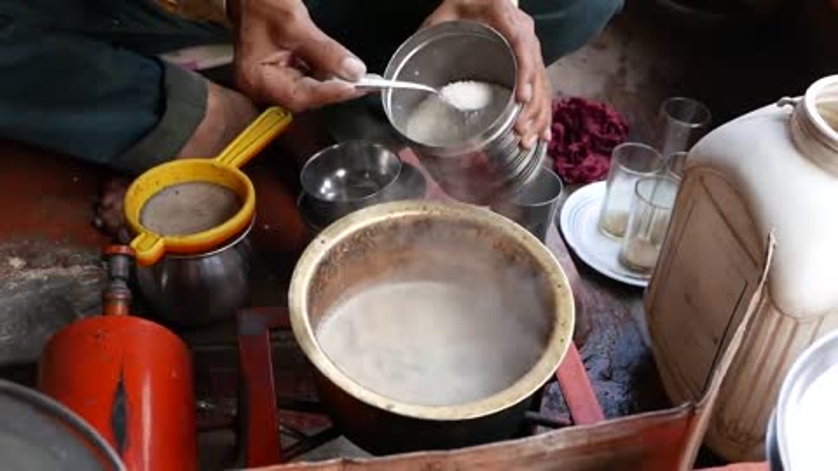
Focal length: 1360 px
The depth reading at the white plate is 1.40 meters.
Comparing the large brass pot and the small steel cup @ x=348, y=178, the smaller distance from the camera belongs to the large brass pot.
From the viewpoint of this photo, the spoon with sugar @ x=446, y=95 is 1.16 meters away.
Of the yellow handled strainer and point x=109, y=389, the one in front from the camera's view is point x=109, y=389.
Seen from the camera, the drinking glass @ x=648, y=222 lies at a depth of 1.33 meters.
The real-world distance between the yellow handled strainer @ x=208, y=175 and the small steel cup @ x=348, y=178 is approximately 0.14 meters.
